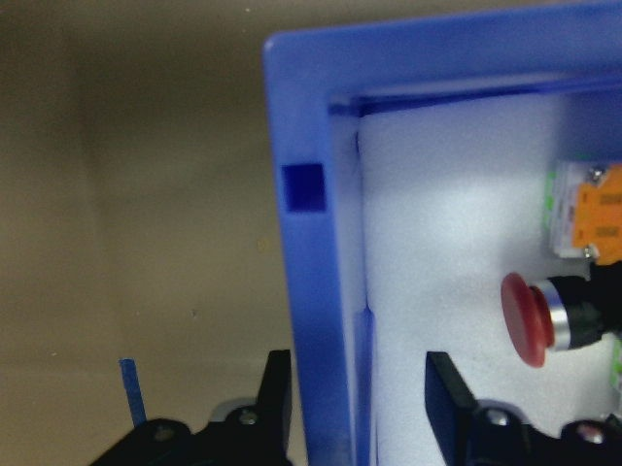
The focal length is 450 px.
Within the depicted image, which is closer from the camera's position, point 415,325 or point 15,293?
point 415,325

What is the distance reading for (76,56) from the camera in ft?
0.758

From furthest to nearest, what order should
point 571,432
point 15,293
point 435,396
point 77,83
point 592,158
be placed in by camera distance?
point 15,293 > point 77,83 > point 592,158 > point 435,396 > point 571,432

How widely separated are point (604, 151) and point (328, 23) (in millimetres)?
140

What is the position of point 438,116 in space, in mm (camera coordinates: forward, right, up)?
(212, 58, 55)

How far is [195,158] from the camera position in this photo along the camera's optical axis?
23.6 centimetres

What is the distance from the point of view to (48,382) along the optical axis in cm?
28.6

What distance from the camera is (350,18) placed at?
0.210 m

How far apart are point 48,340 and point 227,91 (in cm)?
19.1

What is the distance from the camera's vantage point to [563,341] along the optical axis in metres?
0.174

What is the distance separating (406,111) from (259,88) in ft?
0.240

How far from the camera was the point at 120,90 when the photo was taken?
0.233m

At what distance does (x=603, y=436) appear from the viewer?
99mm

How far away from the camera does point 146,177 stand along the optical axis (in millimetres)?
242

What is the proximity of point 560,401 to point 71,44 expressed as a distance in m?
0.314

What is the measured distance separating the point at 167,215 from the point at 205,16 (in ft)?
0.339

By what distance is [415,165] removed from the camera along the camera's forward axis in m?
0.218

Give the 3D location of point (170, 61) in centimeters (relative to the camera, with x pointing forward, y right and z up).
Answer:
(22.6, -7.3, 8.6)

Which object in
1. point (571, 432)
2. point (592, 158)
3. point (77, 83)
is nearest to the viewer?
point (571, 432)

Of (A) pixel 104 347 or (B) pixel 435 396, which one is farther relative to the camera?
(A) pixel 104 347

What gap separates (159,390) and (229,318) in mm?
69

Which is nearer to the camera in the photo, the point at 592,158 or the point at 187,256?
the point at 592,158

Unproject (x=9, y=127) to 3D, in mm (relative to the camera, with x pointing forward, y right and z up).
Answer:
(245, -168, 58)
